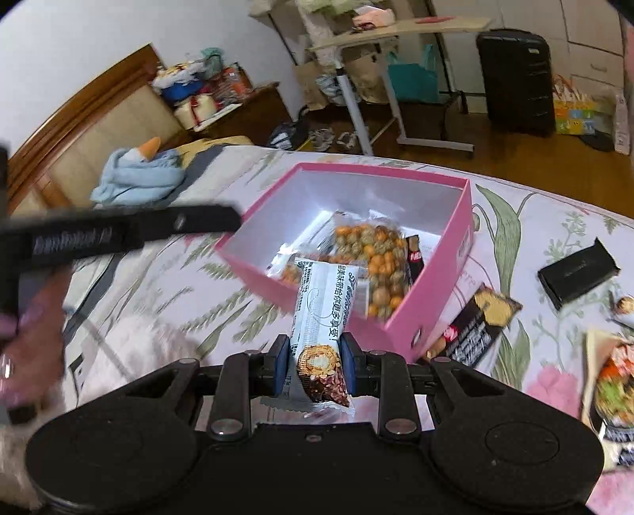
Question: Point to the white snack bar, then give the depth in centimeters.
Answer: (323,317), 14.0 cm

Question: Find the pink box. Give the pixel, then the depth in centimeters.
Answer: (443,301), 31.7 cm

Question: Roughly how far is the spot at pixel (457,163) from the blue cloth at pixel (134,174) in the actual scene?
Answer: 130.3 cm

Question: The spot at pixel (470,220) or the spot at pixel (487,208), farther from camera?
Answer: The spot at pixel (487,208)

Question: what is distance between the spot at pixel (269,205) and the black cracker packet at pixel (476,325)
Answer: 34.3 cm

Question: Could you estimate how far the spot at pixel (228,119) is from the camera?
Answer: 113.7 cm

